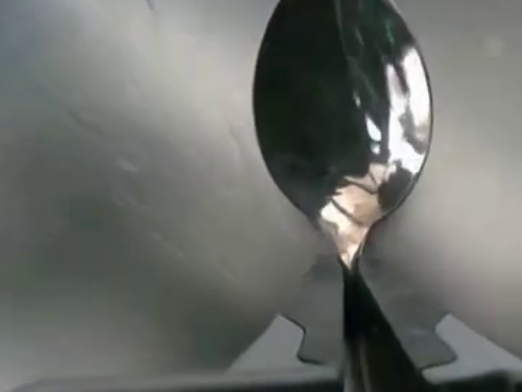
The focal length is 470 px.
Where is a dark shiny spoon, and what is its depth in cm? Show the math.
Location: (343, 91)
Opposite edges: (278, 6), (403, 199)
Size in pixels = sqrt((403 - 278)**2 + (199 - 6)**2) = 230 px
True size ~ 5.6 cm
Distance from the camera = focal length * true size / size in pixels = 470 * 5.6 / 230 = 11.4 cm
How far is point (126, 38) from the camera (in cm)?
13.5
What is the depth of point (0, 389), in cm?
12.7
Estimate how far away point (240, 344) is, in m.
0.121
